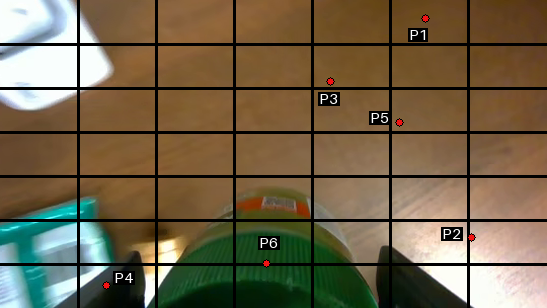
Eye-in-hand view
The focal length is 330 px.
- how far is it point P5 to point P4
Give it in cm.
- ~38.3 cm
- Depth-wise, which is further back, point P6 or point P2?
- point P2
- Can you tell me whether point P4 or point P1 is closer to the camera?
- point P4
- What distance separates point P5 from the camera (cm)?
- ~40.1 cm
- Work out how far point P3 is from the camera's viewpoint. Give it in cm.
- ~38.8 cm
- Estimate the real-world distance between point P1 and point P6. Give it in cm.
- ~45.8 cm
